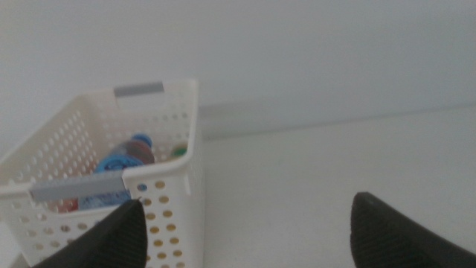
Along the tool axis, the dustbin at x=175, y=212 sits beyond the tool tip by 15.0 cm.
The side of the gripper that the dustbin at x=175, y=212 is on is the left.
